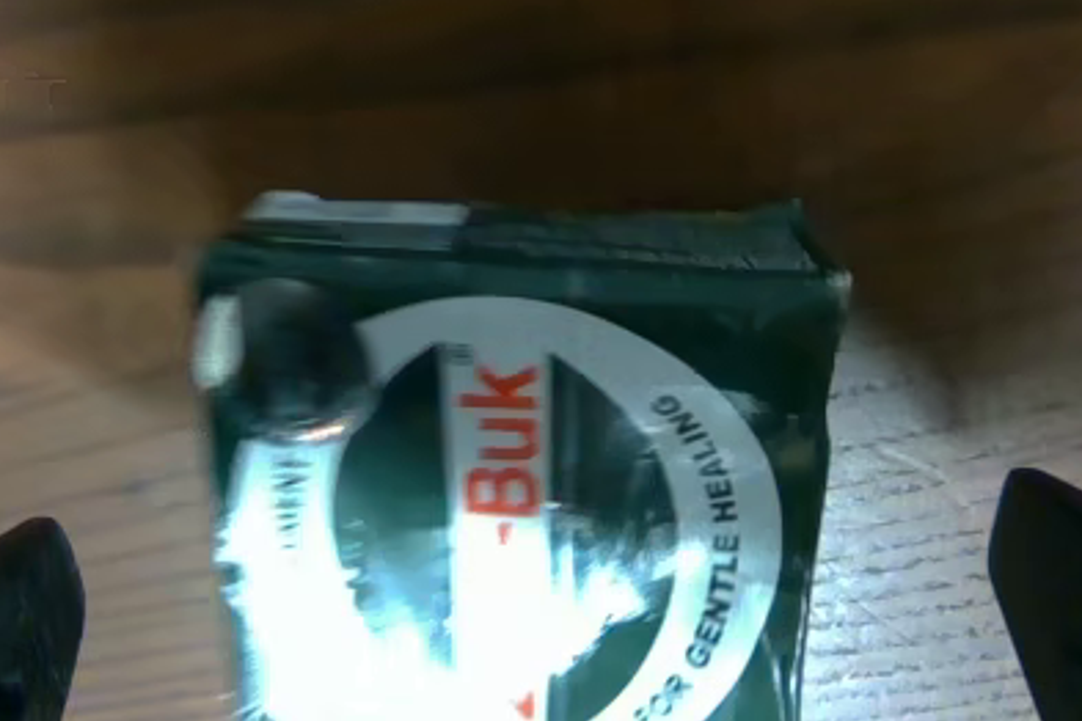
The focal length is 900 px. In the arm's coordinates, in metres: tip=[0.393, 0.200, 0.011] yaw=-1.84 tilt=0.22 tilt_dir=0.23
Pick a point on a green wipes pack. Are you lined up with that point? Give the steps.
Green wipes pack: pixel (513, 389)
Going straight down, the gripper lands at: (507, 576)
Offset right in the picture ≈ 0.002 m
Offset up in the picture ≈ 0.024 m
Picture right, in the arm's axes = (cos(yaw), sin(yaw)) = (cos(-1.84), sin(-1.84)) = (-0.266, -0.964)
Picture up, in the arm's axes = (-sin(yaw), cos(yaw)) = (0.964, -0.266)
Move = offset right × picture right + offset up × picture up = 0.002 × (-0.266, -0.964) + 0.024 × (0.964, -0.266) = (0.023, -0.008) m
New position = tip + move = (0.393, 0.200) + (0.023, -0.008) = (0.416, 0.192) m
Distance to move = √(0.023² + (-0.008)²) = 0.024 m
Lined up (within 0.02 m)? 0.024 ≥ 0.02, so no
